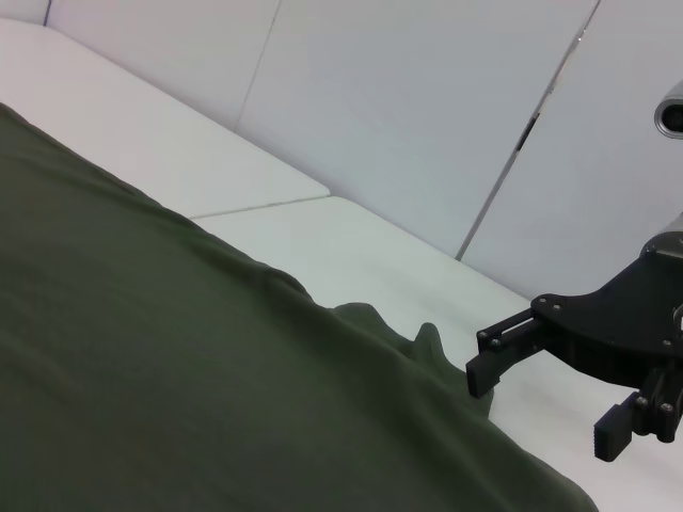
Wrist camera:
How distant is the spot at x=26, y=255 from the shirt near x=159, y=363? In centimeters, please. Tell me briefly.
Close to 12.6 cm.
How far from the camera would you say the spot at x=443, y=66 is? In centimeters, please. Tell me briefly.
About 81.6 cm.
Tell me the distance from the viewpoint to the shirt near x=159, y=363. In centimeters, please. Tell me briefly.
I'd say 38.9 cm.
I'd like the distance from the camera to the spot at x=336, y=410. In centimeters, please. Tell me briefly.
Close to 41.9 cm.
Depth reading at the spot at x=26, y=255? In centimeters, please. Tell me briefly.
Roughly 43.3 cm from the viewpoint.
Can you tell how far the spot at x=471, y=125 is from the camera? In centimeters, please. Tell me briefly.
81.9 cm from the camera.
How far is the spot at x=552, y=198 from me, looking through this camera? In centimeters, please. Tell me briefly.
80.1 cm or so.
